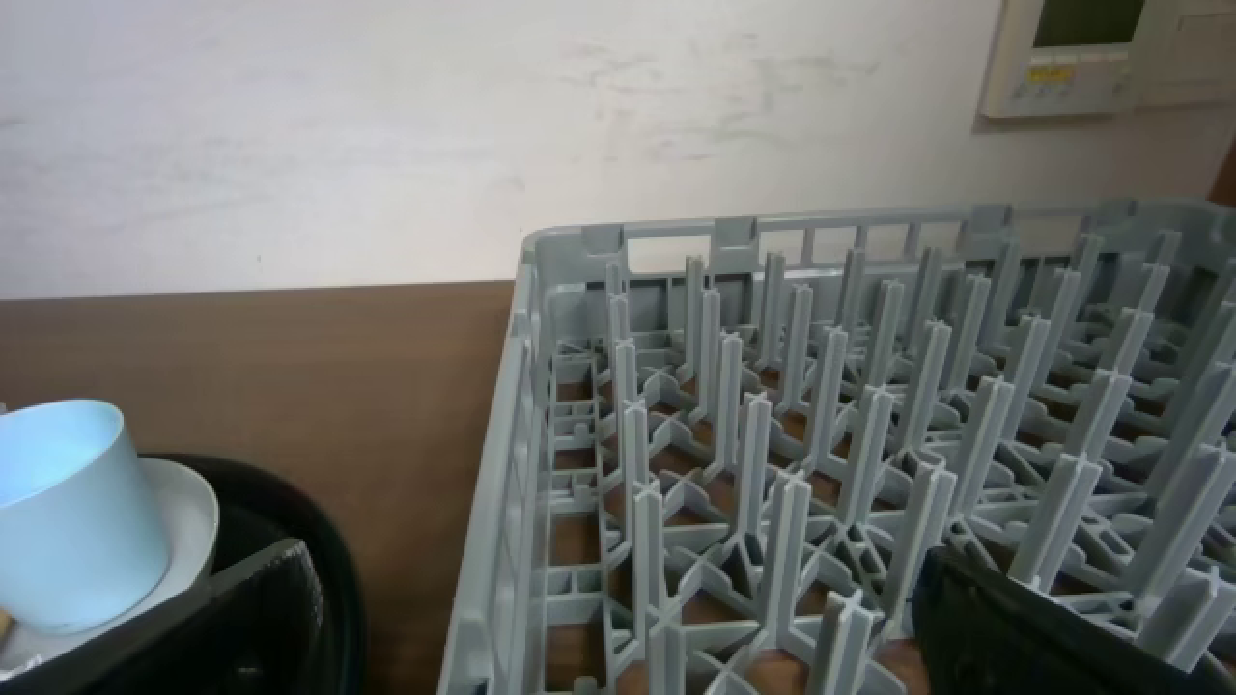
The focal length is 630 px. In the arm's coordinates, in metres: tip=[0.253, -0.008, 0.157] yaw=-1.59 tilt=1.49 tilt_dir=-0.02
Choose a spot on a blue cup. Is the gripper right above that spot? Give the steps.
Blue cup: pixel (84, 537)
Going straight down, the gripper lands: below the picture
Offset right in the picture ~ -0.221 m
Offset up in the picture ~ 0.117 m
Picture right, in the arm's axes = (cos(yaw), sin(yaw)) = (cos(-1.59), sin(-1.59)) = (-0.019, -1.000)
Picture up, in the arm's axes = (-sin(yaw), cos(yaw)) = (1.000, -0.019)
Move = offset right * picture right + offset up * picture up = -0.221 * (-0.019, -1.000) + 0.117 * (1.000, -0.019) = (0.121, 0.219) m
Target = tip + move = (0.253, -0.008) + (0.121, 0.219) = (0.374, 0.211) m
Distance to move = sqrt(0.121**2 + 0.219**2) = 0.250 m
Lined up (within 0.02 m)? 0.250 >= 0.02, so no
